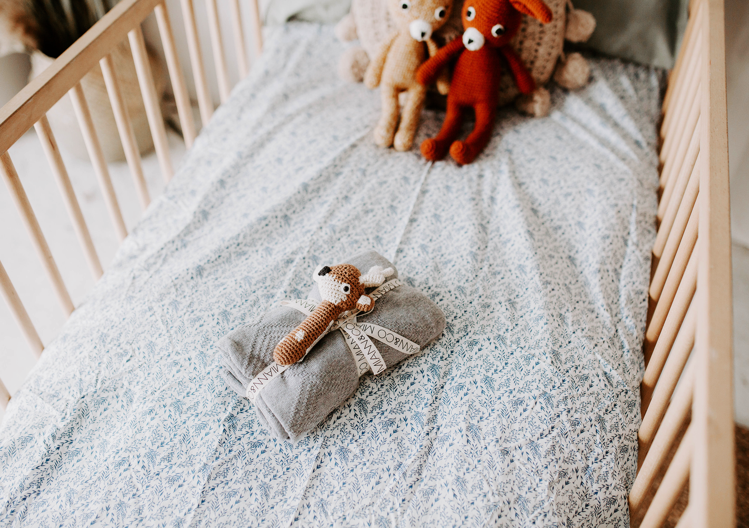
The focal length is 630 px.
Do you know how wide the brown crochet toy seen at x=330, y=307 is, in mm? It's about 48mm across.
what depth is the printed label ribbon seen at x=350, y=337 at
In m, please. I'd estimate 0.642m.
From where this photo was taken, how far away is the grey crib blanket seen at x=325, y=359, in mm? The grey crib blanket seen at x=325, y=359 sits about 625mm away.
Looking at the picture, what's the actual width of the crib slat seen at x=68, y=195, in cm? That'd be about 1.5cm.
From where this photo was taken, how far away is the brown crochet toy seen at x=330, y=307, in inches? Roughly 25.2in.
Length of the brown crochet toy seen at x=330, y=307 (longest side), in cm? Looks like 13.8cm.
